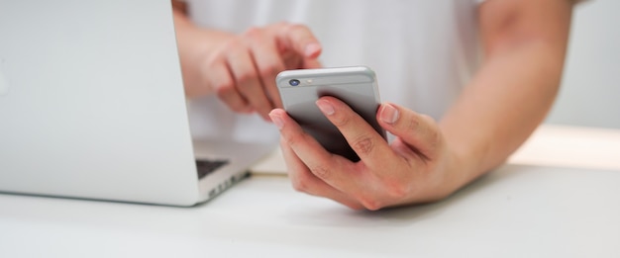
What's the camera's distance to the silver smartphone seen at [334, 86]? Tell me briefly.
Roughly 24.8 in from the viewpoint.
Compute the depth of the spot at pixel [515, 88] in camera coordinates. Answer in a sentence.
I'd estimate 34.0 in.
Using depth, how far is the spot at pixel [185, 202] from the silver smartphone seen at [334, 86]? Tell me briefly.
~8.0 in
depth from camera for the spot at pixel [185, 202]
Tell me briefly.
Maybe 30.2 in.
